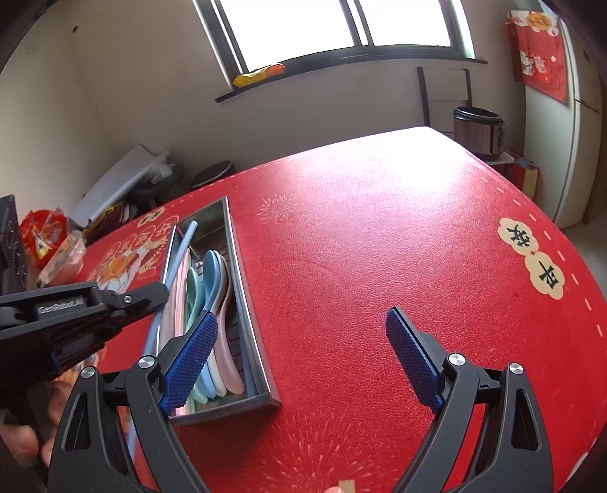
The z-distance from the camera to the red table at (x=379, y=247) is 0.221 m.
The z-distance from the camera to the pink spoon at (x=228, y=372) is 0.153 m.
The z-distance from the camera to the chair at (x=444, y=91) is 0.875 m.
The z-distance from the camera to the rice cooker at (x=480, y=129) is 0.677 m.
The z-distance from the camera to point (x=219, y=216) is 0.332 m.
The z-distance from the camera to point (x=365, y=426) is 0.115 m.
